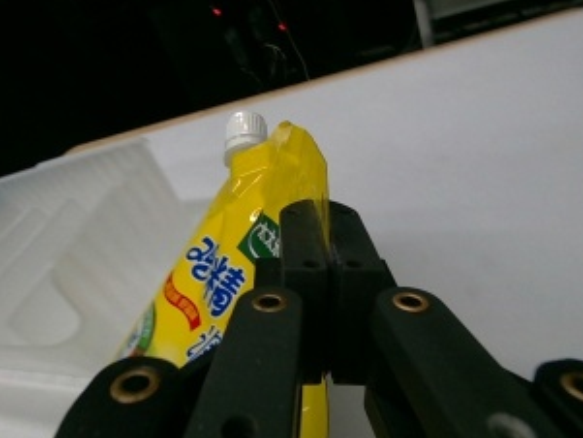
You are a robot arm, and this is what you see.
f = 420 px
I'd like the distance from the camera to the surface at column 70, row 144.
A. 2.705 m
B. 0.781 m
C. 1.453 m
C. 1.453 m
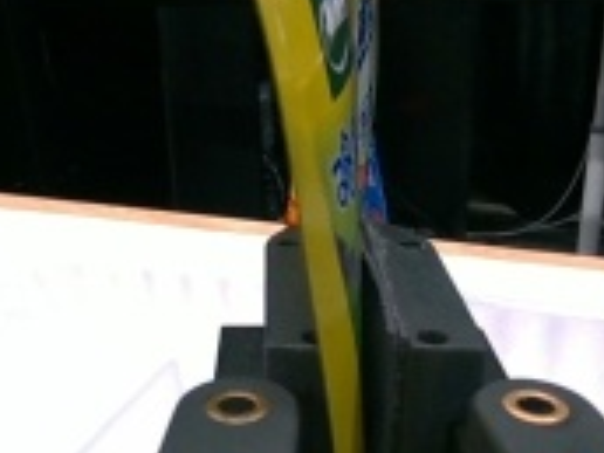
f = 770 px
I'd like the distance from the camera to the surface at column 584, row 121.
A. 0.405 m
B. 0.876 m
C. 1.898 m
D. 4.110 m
C. 1.898 m
